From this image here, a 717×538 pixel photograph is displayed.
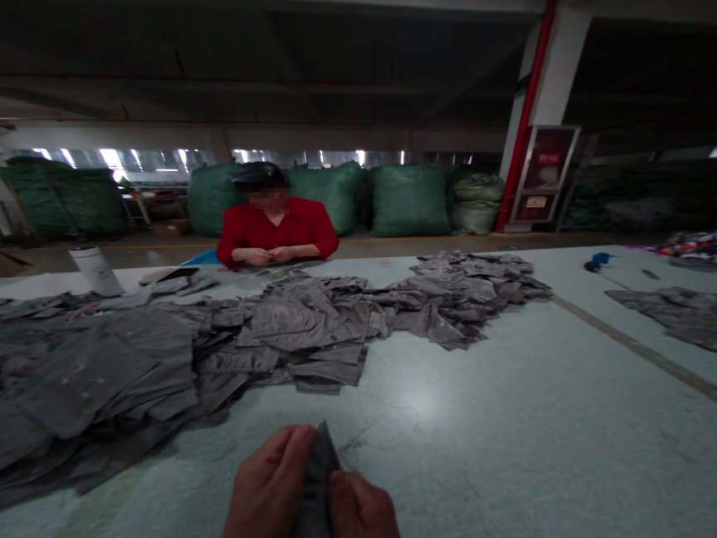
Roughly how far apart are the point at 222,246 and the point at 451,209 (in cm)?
484.8

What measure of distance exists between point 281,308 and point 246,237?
638mm

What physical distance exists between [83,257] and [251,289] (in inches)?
21.42

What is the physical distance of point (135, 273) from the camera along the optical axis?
3.751 feet

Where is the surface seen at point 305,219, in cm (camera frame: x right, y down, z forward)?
(-23.4, -29.2, 112.5)

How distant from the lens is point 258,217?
1.162 meters

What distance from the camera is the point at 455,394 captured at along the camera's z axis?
459 millimetres

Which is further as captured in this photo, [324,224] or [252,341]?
[324,224]

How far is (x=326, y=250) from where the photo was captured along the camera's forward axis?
1.179 m

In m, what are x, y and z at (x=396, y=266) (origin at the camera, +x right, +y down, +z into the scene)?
(0.171, -0.017, 1.109)

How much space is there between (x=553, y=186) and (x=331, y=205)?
4.471 m

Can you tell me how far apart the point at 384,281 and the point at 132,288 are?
0.925 meters

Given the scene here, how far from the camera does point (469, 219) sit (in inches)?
187.61

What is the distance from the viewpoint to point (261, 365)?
0.520m

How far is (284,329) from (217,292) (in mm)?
437

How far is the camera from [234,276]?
105.1 centimetres

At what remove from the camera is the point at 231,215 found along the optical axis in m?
1.146

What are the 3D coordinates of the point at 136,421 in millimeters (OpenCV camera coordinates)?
(-310, 282, 404)

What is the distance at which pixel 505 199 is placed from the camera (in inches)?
180.61
